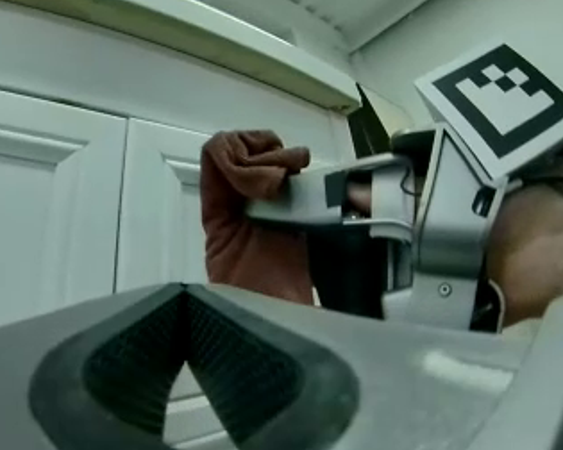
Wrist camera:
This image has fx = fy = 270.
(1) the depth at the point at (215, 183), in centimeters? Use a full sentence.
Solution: The point at (215, 183) appears at a camera distance of 16.9cm.
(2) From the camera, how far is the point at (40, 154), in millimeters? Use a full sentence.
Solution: The estimated depth of the point at (40, 154) from the camera is 133mm.
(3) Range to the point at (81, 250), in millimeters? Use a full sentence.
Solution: From the viewpoint of this photo, the point at (81, 250) is 152mm away.
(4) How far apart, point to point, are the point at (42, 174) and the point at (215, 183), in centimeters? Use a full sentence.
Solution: The distance separating the point at (42, 174) and the point at (215, 183) is roughly 12.6cm.
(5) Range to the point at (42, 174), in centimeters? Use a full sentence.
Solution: The point at (42, 174) has a depth from the camera of 13.5cm.
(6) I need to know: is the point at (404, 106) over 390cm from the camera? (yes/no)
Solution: No.
